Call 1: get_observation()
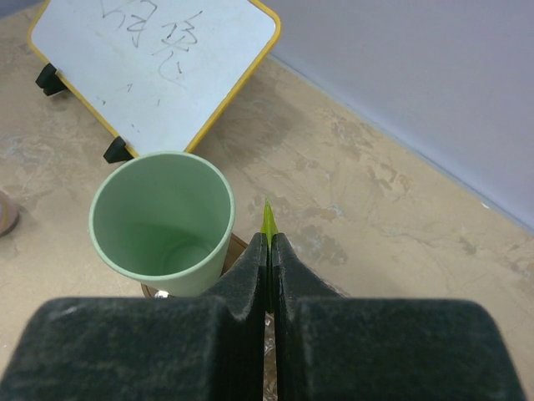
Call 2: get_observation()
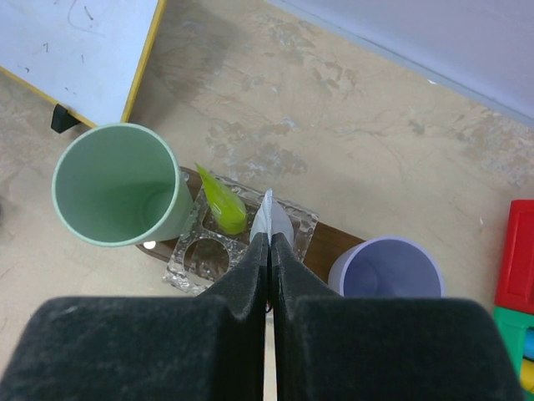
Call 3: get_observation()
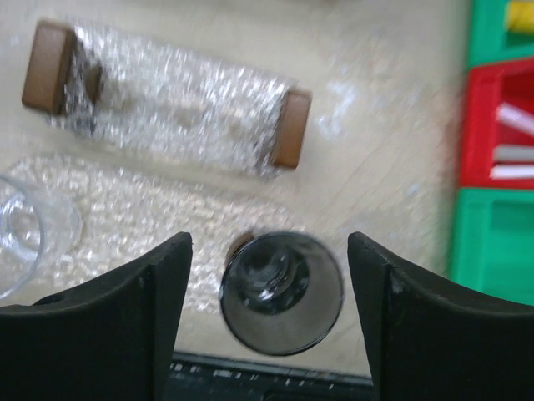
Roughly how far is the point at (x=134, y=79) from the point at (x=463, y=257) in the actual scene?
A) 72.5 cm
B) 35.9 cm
B) 35.9 cm
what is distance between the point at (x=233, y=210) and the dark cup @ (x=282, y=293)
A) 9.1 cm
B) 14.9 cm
A) 9.1 cm
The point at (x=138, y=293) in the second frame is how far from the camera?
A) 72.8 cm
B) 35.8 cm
B) 35.8 cm
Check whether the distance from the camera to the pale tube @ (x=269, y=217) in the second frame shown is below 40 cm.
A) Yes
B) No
A) Yes
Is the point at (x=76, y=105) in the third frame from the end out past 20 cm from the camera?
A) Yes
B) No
A) Yes
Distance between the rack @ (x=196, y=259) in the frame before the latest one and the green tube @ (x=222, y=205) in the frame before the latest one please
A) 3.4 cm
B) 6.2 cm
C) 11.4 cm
B) 6.2 cm
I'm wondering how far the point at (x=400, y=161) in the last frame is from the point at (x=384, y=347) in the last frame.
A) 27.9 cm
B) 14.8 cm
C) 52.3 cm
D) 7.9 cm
A) 27.9 cm
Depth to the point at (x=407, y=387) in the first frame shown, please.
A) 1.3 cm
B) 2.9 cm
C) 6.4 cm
B) 2.9 cm
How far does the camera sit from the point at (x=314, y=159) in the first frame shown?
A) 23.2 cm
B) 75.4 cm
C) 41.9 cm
C) 41.9 cm
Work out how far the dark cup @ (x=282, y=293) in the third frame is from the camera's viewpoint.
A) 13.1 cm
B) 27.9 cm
B) 27.9 cm
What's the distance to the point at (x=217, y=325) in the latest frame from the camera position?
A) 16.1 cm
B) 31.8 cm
B) 31.8 cm
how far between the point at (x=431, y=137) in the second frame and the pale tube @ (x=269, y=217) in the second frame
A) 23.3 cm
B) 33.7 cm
B) 33.7 cm
